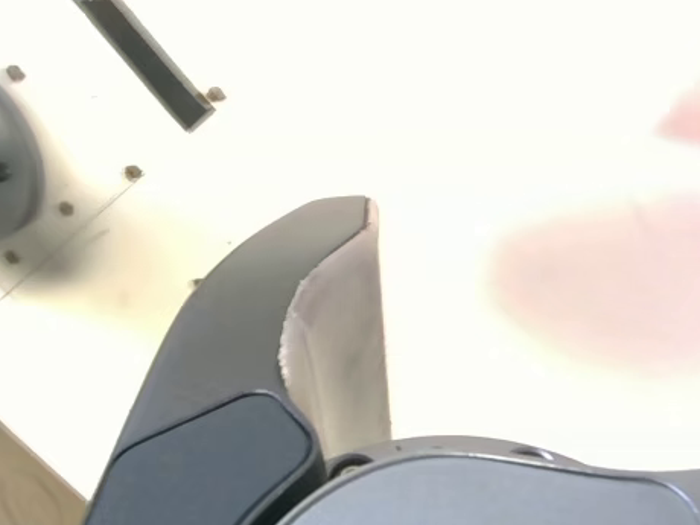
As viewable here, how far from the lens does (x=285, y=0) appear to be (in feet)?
0.770

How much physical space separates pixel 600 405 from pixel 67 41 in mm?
302

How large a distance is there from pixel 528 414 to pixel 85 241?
25.1 cm

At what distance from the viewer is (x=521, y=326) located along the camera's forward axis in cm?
27.7

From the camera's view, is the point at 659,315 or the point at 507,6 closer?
the point at 507,6

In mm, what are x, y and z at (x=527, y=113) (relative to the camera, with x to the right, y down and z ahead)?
(70, -58, 230)

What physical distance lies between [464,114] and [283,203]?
0.094m

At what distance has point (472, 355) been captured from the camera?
292 millimetres

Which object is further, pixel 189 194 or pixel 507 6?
pixel 189 194

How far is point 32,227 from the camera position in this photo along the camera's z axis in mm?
329

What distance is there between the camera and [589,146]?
0.229 m

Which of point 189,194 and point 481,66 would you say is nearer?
point 481,66

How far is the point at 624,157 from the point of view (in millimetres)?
227

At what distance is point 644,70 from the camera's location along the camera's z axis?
0.211 metres

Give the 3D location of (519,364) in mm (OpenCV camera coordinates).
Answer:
(83, 50, 287)

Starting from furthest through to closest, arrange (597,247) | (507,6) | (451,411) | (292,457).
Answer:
(451,411) → (597,247) → (507,6) → (292,457)

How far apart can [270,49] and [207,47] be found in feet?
0.093

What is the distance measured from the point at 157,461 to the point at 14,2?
0.273 m

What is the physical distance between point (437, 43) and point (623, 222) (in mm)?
105

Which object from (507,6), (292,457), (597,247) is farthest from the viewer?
(597,247)

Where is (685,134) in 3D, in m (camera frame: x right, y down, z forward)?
(0.126, -0.048, 0.217)

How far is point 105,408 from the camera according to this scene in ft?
1.273

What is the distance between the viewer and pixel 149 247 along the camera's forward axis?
314mm
